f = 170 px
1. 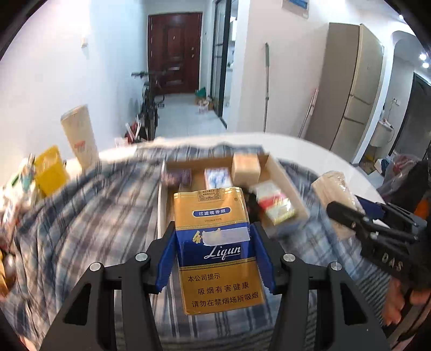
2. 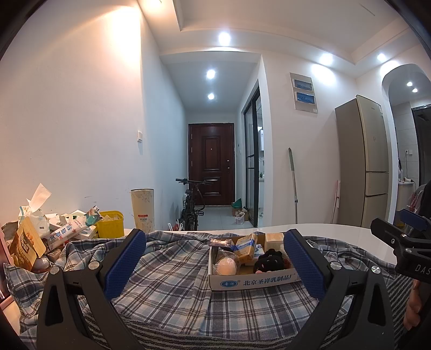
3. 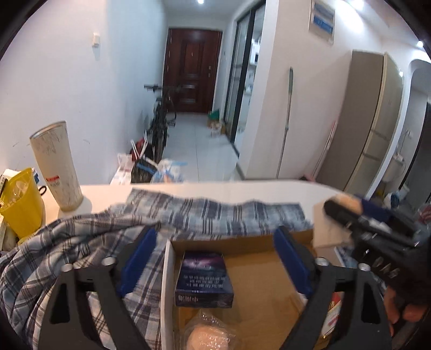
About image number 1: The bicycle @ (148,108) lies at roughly 63.3 inches from the camera.
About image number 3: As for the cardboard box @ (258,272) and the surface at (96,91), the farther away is the surface at (96,91).
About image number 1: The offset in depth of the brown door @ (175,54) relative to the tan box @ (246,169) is 99.3 inches.
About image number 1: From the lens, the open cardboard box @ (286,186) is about 11.9 inches away.
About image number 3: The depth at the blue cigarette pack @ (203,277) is 5.5 inches.
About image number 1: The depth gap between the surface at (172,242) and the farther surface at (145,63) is 99.0 inches.
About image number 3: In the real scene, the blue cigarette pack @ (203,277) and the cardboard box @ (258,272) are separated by 4.0 inches, point to point.
